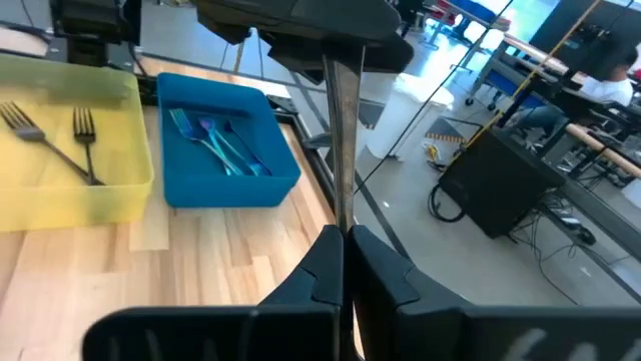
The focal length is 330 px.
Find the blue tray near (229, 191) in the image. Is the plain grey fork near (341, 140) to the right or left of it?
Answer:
Right
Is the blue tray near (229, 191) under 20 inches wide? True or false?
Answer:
True
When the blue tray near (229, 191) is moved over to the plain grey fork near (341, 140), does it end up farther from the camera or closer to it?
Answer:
Closer
